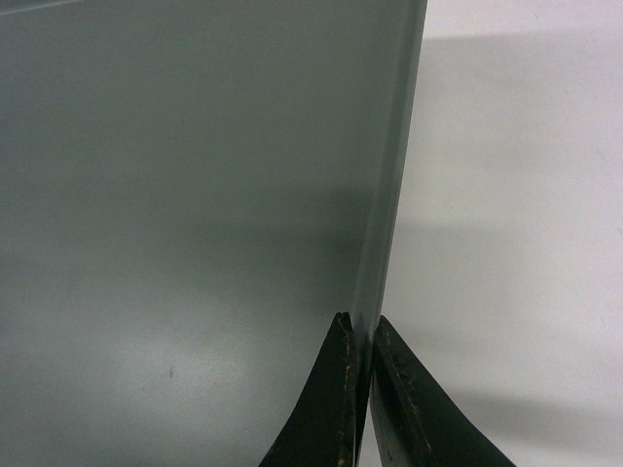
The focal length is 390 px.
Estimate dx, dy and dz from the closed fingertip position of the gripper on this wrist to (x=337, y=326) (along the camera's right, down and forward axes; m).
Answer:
(-0.005, -0.003, -0.010)

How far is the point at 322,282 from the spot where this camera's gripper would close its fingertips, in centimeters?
1.8

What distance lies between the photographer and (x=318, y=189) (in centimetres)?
12.2

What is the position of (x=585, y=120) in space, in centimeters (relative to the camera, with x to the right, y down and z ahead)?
(13.4, -6.1, 19.5)

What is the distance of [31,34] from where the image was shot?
0.197 m

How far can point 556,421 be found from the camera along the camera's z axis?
0.157 meters

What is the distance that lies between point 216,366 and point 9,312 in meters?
0.095

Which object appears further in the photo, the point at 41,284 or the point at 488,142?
the point at 488,142

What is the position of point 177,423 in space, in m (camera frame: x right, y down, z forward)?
(-0.041, 0.053, 0.113)

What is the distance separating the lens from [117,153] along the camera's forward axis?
0.153 metres

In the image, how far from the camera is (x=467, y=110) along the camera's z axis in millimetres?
215

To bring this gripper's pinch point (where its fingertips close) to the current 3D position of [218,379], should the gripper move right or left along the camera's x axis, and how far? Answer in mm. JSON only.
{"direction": "left", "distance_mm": 38}

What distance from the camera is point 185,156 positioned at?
140 millimetres

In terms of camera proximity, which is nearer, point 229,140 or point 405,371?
point 405,371

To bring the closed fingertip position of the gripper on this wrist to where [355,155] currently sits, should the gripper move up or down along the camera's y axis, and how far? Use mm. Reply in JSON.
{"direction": "up", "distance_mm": 51}

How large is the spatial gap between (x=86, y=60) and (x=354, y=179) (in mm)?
145

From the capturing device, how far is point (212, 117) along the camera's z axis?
5.60 inches

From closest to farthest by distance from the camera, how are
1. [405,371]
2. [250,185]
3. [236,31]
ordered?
[405,371]
[250,185]
[236,31]

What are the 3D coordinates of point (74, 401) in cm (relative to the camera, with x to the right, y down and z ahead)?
(-8.1, 5.3, 12.9)

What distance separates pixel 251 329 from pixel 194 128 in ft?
0.255

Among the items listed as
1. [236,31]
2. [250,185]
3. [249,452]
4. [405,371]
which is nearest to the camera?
[405,371]

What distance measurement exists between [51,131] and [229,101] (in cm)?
9.1

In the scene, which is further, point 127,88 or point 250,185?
point 127,88

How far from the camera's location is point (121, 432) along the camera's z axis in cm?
12.1

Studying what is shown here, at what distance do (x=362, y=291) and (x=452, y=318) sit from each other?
0.086 metres

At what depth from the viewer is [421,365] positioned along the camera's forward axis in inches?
3.15

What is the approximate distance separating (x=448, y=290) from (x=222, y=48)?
144mm
